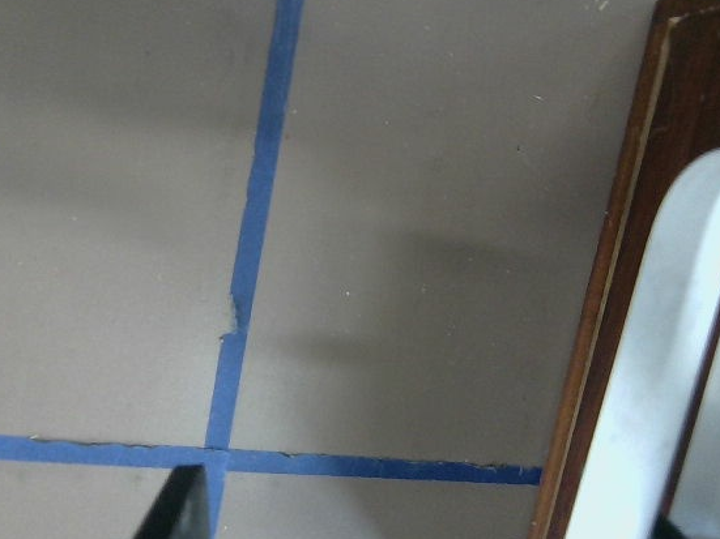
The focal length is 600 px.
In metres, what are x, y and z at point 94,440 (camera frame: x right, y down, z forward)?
(-0.105, 0.068, 0.239)

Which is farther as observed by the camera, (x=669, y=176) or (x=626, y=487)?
(x=669, y=176)

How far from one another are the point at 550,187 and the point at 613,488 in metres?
0.166

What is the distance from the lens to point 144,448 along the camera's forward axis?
245mm

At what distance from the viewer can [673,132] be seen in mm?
251

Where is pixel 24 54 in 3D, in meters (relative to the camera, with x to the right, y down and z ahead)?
(-0.116, -0.075, 0.203)

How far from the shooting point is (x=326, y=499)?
0.274 meters

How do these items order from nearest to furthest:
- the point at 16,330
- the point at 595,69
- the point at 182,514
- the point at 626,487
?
the point at 182,514
the point at 626,487
the point at 16,330
the point at 595,69

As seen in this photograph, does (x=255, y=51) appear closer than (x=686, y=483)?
No

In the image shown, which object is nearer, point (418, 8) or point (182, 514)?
point (182, 514)

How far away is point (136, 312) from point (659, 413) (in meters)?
0.181

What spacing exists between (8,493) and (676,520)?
0.794 ft

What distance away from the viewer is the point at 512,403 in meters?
0.292

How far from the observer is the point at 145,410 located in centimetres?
24.2

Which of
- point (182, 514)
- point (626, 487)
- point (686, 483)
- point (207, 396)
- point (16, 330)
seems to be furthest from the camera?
point (207, 396)

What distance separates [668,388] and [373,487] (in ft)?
0.514

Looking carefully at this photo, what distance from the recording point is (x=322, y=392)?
263mm

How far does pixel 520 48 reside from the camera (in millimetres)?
256

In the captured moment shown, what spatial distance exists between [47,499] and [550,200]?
246 mm

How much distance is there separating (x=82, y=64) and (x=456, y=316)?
0.182m

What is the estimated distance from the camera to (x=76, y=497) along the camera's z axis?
0.241 meters

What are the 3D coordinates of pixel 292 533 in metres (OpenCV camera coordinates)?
(-0.030, 0.117, 0.272)

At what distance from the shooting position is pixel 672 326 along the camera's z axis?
0.160 metres
